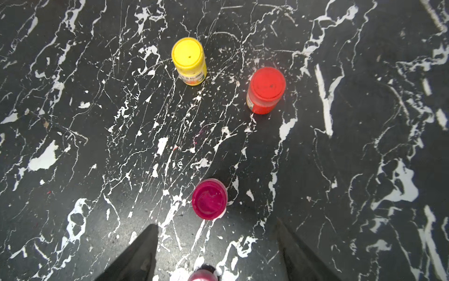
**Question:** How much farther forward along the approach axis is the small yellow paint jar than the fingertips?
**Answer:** Approx. 117 millimeters.

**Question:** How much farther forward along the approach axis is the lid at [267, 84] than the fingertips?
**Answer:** Approx. 94 millimeters.

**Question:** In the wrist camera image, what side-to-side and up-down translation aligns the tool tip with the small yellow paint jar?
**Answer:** Left: 32 millimeters, up: 92 millimeters.

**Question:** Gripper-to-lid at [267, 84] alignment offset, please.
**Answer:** Right: 45 millimeters, up: 67 millimeters.

